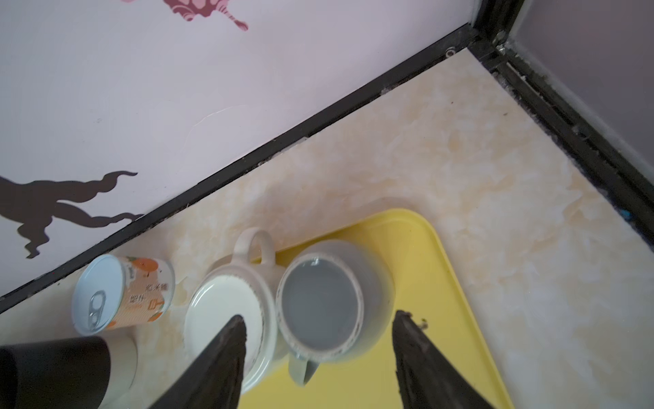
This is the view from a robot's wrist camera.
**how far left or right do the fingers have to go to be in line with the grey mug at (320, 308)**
0.3 centimeters to the right.

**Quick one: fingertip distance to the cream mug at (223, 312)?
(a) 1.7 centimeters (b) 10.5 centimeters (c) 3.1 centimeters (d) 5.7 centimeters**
b

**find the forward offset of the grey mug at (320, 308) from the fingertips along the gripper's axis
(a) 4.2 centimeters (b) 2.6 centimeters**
b

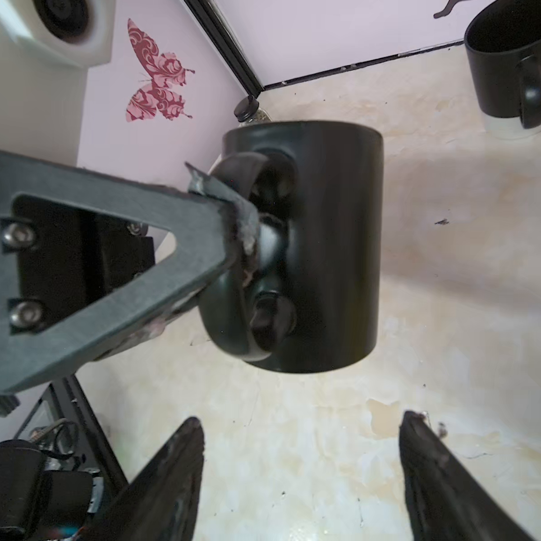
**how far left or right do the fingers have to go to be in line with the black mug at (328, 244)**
1.3 centimeters to the right.

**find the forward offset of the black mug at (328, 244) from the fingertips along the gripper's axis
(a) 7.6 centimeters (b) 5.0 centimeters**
b

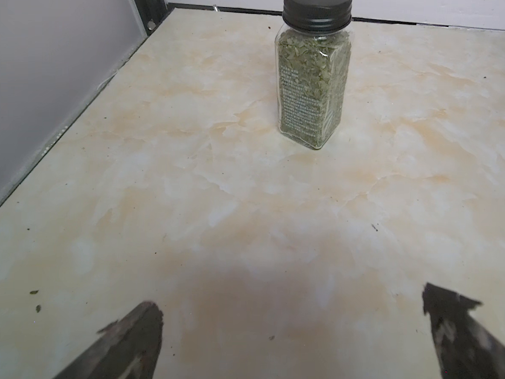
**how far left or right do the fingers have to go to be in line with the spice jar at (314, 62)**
1.6 centimeters to the right.

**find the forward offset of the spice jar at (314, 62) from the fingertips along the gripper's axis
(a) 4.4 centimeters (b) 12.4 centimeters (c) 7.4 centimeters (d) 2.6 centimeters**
b

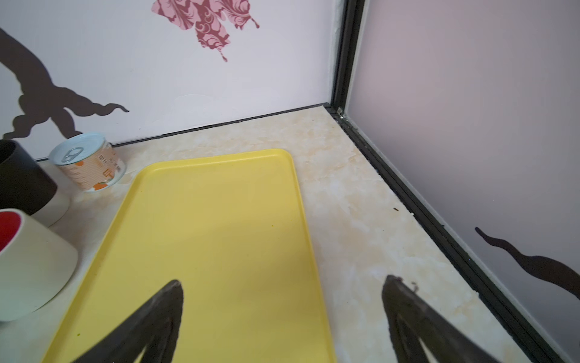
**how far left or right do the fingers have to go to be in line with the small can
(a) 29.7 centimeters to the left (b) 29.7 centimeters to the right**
a

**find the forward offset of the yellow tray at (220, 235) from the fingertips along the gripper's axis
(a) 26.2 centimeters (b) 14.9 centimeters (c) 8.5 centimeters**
b

